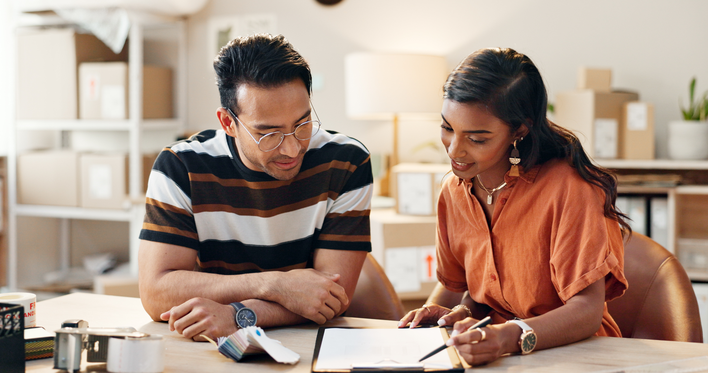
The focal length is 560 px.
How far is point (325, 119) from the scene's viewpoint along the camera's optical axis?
3.38m

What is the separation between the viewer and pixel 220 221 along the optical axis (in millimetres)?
1339

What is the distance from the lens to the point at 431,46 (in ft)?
10.5

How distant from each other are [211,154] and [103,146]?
2.55 m

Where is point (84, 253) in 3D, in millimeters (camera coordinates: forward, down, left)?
(3682, 435, 1762)

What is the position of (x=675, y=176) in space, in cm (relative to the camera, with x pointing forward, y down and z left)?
(255, -4, -145)

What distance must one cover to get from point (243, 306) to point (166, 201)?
330mm

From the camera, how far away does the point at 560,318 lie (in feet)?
3.38

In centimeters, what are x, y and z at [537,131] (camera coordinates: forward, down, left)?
(119, -12, -39)

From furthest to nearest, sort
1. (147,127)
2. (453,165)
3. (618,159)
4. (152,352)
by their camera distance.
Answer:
1. (147,127)
2. (618,159)
3. (453,165)
4. (152,352)

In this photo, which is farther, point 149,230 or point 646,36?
point 646,36

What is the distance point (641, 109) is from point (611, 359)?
6.38 ft

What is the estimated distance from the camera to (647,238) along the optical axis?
4.46ft

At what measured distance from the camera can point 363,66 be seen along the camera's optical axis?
2.82 meters

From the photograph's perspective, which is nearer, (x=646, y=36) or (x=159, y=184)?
(x=159, y=184)

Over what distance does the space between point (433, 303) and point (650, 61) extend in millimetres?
2143

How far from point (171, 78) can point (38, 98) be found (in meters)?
0.74

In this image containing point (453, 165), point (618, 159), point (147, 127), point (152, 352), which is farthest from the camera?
point (147, 127)

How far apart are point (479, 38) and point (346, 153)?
196cm

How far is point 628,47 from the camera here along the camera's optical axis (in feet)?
9.28

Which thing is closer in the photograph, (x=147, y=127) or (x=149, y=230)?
(x=149, y=230)

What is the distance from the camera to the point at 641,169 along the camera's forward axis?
2846 mm

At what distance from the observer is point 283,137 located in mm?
1289
